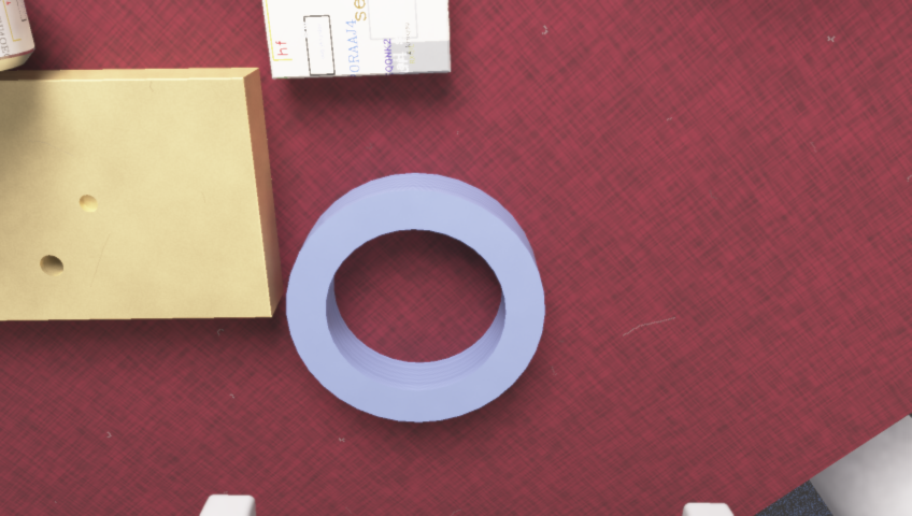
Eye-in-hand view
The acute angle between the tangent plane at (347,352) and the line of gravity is 1 deg.
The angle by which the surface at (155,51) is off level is 0 deg.
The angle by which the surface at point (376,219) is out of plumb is 90 deg.
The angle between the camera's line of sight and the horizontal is 68 deg.
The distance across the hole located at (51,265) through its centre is 1 cm.
